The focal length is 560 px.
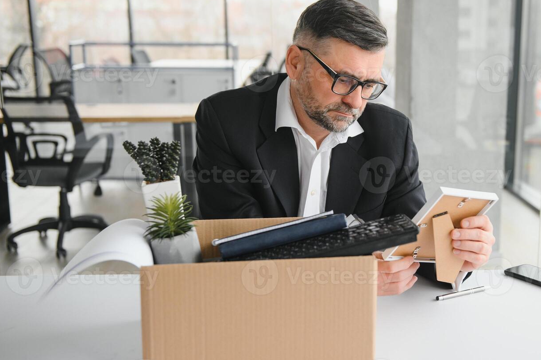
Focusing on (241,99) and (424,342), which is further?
(241,99)

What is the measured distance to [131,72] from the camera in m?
3.22

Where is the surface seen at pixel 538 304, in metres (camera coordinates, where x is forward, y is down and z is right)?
(1.11, 0.25, 0.54)

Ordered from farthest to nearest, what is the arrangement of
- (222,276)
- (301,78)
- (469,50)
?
(469,50), (301,78), (222,276)

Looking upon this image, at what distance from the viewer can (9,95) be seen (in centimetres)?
308

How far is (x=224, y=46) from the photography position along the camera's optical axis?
3.23 m

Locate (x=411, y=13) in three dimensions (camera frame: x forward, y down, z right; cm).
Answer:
(288, -86, 72)

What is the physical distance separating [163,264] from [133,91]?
2543mm

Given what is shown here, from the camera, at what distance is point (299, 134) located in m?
1.65

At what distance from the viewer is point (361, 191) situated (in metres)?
1.58

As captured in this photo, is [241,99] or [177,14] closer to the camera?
[241,99]

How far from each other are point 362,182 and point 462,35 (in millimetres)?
1677

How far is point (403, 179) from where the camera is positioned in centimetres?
158

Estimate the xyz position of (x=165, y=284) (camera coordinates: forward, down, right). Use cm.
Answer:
(82, 15, -15)

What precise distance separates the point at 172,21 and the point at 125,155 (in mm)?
806

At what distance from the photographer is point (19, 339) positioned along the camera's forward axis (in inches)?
40.2

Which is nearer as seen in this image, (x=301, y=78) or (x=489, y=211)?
(x=301, y=78)

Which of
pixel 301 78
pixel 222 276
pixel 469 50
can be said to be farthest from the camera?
pixel 469 50

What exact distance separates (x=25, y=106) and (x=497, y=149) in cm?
257

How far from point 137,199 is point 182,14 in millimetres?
1092

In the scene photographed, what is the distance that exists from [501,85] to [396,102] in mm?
549

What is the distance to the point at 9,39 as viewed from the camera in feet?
9.80

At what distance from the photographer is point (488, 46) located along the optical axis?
2.90 meters
